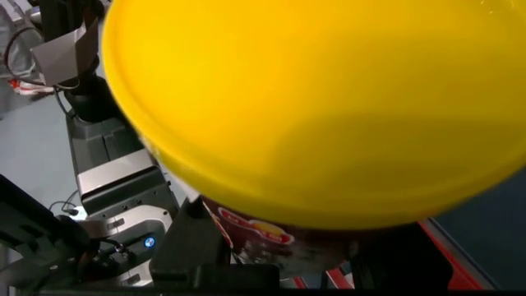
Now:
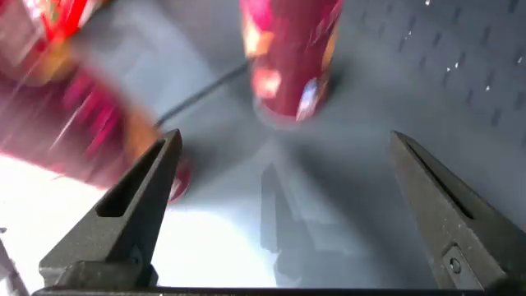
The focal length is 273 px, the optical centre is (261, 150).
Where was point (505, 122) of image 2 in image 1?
out of view
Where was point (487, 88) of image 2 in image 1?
out of view
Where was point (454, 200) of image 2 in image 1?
on the gripper
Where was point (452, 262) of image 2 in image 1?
on the gripper
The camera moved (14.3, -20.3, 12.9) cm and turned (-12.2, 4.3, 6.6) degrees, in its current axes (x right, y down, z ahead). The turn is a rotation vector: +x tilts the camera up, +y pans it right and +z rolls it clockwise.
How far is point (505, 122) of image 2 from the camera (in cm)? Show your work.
Match in image 1: out of view, so can't triangulate
Estimated depth ≈ 22.1 cm
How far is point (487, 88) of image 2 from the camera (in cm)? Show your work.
Match in image 1: out of view, so can't triangulate
Estimated depth ≈ 21.9 cm
